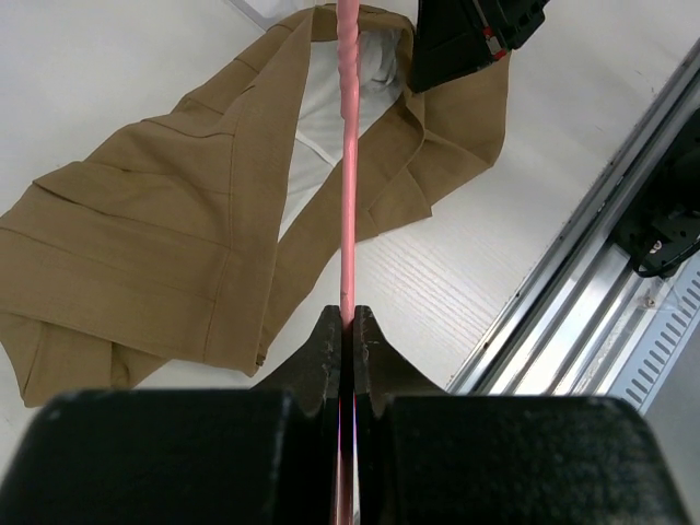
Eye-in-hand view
From this vantage point, how far off is the surface at 38,66 (mm)? Tell me briefly. Answer: 376 mm, roughly.
depth of the surface at 501,276
(Unit: mm) Tell me briefly. Answer: 397 mm, roughly.
depth from camera for the surface at 412,299
(Unit: mm) Tell me briefly. Answer: Somewhere near 380 mm.
What's the distance to the surface at 442,410 from the camera position (mm)? Tell me briefly. Answer: Roughly 34 mm from the viewpoint.
Depth estimate for the surface at 298,244, please. (Unit: mm) Tell me briefly. Answer: It's roughly 355 mm from the lens.
Need depth of the surface at 662,330 from the camera. (Unit: mm) Tell me briefly. Answer: It's 404 mm away.
Distance of the surface at 490,330 from the lens (mm)? Tell me briefly. Answer: 385 mm.
